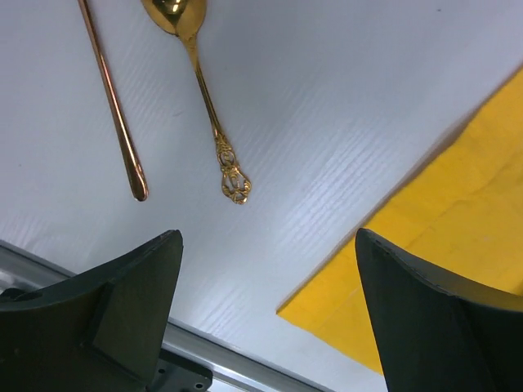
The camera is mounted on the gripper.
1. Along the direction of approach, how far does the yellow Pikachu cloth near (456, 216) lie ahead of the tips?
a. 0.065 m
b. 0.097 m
a
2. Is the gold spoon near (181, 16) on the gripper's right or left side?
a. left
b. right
a
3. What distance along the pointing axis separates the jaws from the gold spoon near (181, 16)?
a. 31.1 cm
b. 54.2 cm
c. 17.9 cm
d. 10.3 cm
d
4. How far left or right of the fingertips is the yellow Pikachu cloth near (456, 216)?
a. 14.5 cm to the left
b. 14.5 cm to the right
b
